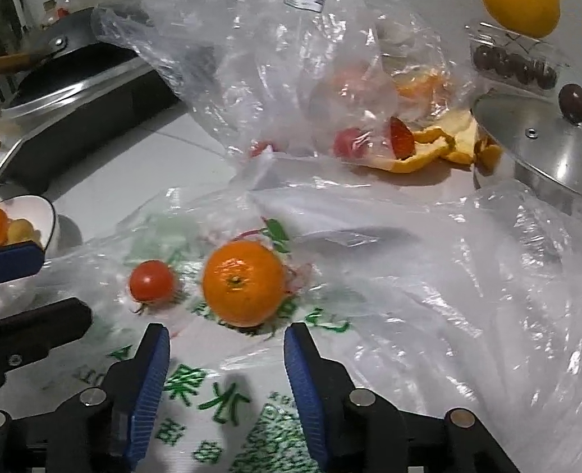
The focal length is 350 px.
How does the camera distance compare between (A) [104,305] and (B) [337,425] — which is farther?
(A) [104,305]

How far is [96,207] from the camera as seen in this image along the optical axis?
282 millimetres

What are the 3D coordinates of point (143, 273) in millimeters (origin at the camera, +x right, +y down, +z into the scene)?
(-85, 22, 187)

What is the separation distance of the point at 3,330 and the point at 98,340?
0.326 ft

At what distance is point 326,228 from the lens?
6.99 inches

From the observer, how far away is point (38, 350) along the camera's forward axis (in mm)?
92

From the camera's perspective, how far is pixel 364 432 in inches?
2.71

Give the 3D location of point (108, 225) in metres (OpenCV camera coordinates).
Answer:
(-0.152, -0.009, 0.260)

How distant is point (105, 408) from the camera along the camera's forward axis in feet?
0.219

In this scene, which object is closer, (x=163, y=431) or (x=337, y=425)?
(x=337, y=425)

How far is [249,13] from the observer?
0.774 ft

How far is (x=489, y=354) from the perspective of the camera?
0.363 ft

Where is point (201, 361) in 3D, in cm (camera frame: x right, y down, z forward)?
(-4.6, 6.7, 17.1)

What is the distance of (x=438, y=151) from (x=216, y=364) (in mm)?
221

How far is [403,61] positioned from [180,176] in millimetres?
248

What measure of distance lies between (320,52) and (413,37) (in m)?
0.127

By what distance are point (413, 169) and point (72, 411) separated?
265mm

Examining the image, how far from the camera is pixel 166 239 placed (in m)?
0.215

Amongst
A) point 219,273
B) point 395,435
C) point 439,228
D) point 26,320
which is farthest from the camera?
point 219,273

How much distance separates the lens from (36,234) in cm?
23.5

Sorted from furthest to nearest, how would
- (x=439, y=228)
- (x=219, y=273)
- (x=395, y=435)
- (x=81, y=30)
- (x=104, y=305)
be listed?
(x=81, y=30) > (x=104, y=305) > (x=219, y=273) > (x=439, y=228) > (x=395, y=435)

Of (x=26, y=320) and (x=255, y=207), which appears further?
(x=255, y=207)

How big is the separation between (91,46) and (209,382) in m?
0.477
